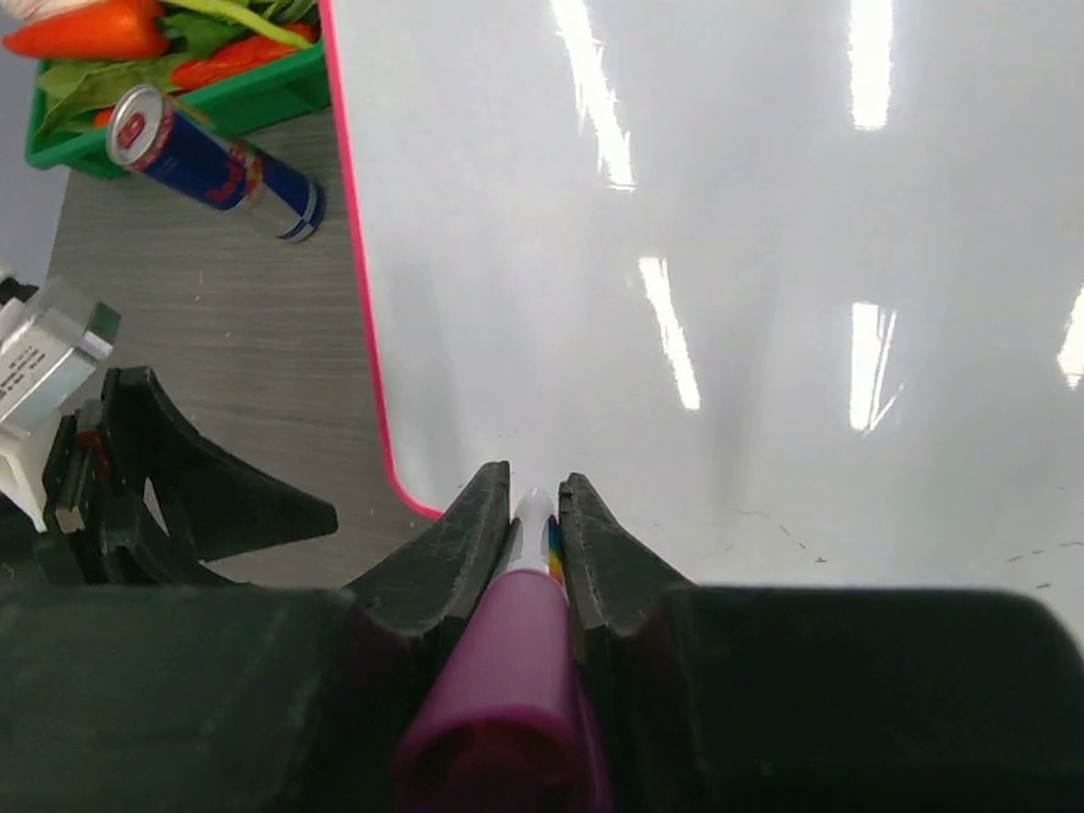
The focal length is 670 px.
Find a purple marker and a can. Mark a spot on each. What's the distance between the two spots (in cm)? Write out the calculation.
Purple marker: pixel (502, 737), depth: about 5.7 cm
Can: pixel (153, 139), depth: about 38.7 cm
Gap across the image: about 29.3 cm
Depth gap = 38.7 - 5.7 = 33.0 cm
Distance = sqrt(gap across the image^2 + depth gap^2) = sqrt(29.3^2 + 33.0^2) = 44.1 cm
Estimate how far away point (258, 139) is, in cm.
54.9
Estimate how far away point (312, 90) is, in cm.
48.9
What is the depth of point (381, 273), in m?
0.32
